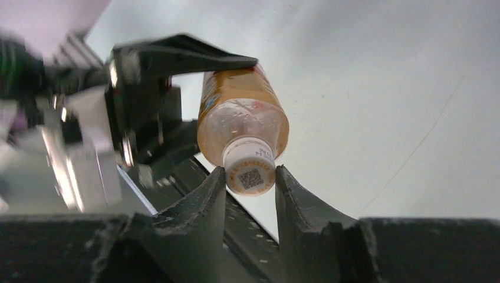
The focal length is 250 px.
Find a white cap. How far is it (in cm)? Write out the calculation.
Location: (247, 155)
Endpoints: (248, 137), (248, 195)
Apparent size = 195 − 137 = 58 px
Real size ≈ 3.4 cm
Depth = focal length × real size ÷ apparent size = 250 × 3.4 ÷ 58 = 14.7 cm
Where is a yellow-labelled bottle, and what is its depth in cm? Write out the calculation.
Location: (243, 129)
Endpoints: (198, 130), (288, 130)
Apparent size = 288 − 198 = 90 px
Real size ≈ 6.4 cm
Depth = focal length × real size ÷ apparent size = 250 × 6.4 ÷ 90 = 17.8 cm
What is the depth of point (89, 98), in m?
0.170
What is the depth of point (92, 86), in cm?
19.9
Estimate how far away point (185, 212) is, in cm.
8.3
